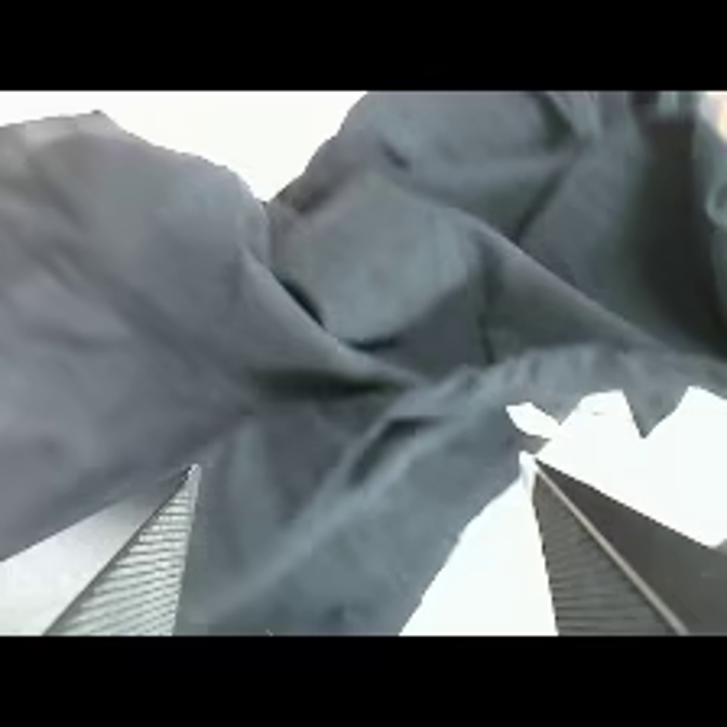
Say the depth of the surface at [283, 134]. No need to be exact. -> 37 centimetres.
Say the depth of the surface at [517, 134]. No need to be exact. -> 43 centimetres.
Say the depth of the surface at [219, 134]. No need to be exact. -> 35 centimetres.
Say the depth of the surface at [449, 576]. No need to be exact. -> 48 centimetres.
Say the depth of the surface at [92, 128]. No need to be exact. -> 32 centimetres.
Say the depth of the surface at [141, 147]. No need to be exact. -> 33 centimetres.
